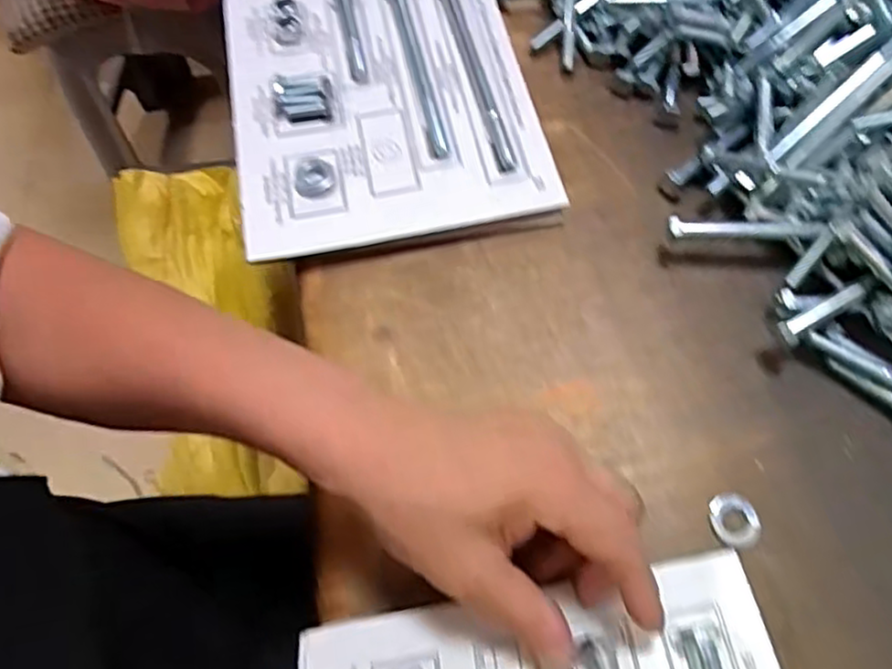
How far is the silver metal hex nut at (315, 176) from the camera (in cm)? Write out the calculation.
Opposite edges: (293, 179), (336, 179)
True span ~ 2.6 cm
Span in pixels = 336 - 293 = 43 px
Focal length ~ 680 px
Distance from the camera = focal length * true span / span in pixels = 680 * 2.6 / 43 = 41.1 cm
